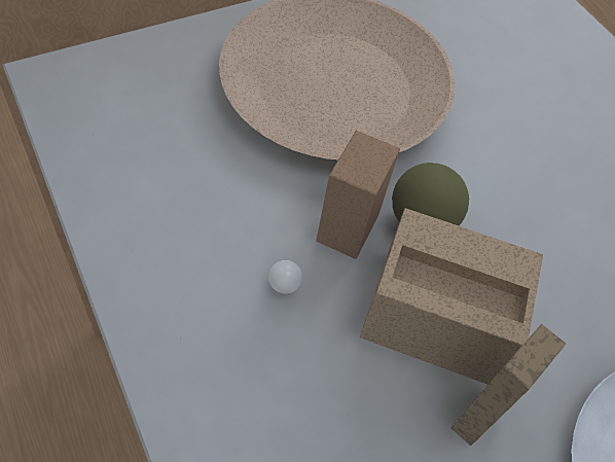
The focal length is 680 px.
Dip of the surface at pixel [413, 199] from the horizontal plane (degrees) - 51°
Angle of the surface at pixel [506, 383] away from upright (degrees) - 0°
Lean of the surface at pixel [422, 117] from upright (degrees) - 58°
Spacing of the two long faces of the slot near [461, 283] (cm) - 2.7 cm
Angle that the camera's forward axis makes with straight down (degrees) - 33°
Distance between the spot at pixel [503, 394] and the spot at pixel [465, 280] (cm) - 9.6 cm
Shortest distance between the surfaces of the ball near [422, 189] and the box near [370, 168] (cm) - 0.6 cm
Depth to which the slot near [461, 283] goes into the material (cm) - 1.3 cm
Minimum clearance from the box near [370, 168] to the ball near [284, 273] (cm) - 3.5 cm
